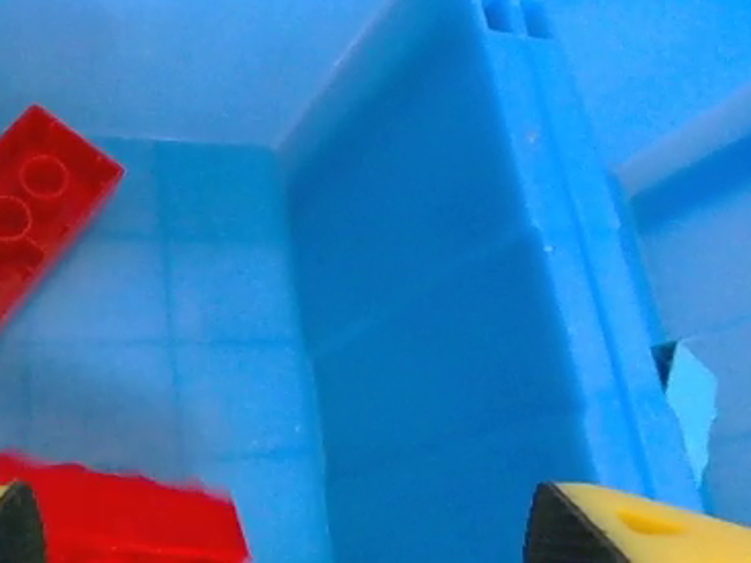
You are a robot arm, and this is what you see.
To shift the view from the blurred red lego at (117, 555) toward the divider at (515, 249), should the camera pan right or left?
Right.
With pixel x growing to the right, is the x of the blurred red lego at (117, 555) minus the x of the divider at (515, 249) positive or negative?
Negative.
Reading the image line by line, starting at the top like a page of text, which of the divider at (515, 249) or the blurred red lego at (117, 555) comes later?
The blurred red lego.
